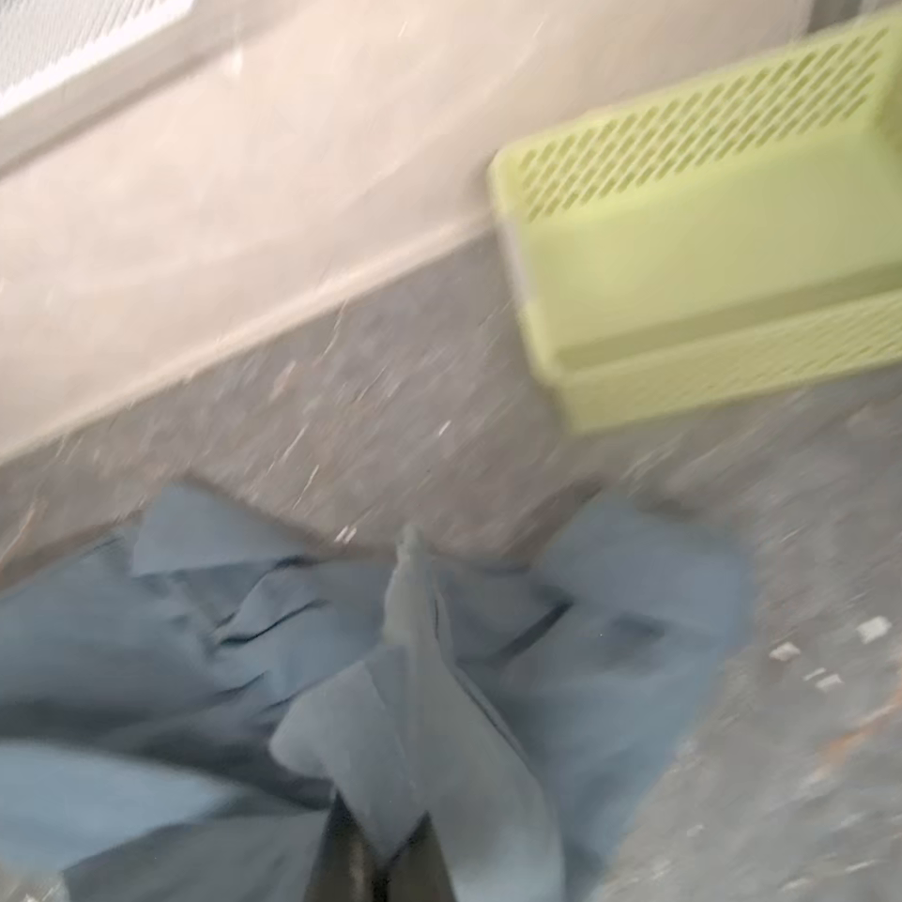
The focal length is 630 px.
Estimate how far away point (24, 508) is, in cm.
60.4
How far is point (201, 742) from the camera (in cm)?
43.2
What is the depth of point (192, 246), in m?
0.541
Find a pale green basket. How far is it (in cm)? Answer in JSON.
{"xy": [792, 234], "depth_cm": 46.8}
